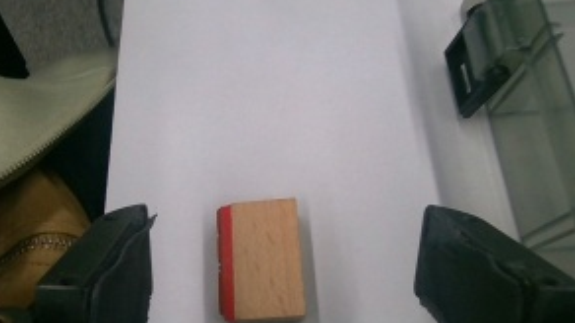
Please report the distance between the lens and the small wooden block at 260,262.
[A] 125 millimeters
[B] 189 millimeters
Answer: A
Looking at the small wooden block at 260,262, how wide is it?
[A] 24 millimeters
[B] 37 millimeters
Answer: A
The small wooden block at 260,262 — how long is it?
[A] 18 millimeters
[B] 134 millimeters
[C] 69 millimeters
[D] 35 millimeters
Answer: D
